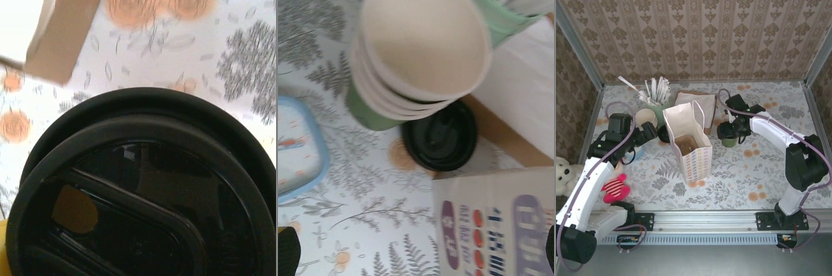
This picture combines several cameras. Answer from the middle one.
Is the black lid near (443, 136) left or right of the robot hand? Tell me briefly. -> For alignment with the black lid near (443, 136), the direction of travel is right.
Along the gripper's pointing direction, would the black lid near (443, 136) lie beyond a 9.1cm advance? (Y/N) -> Y.
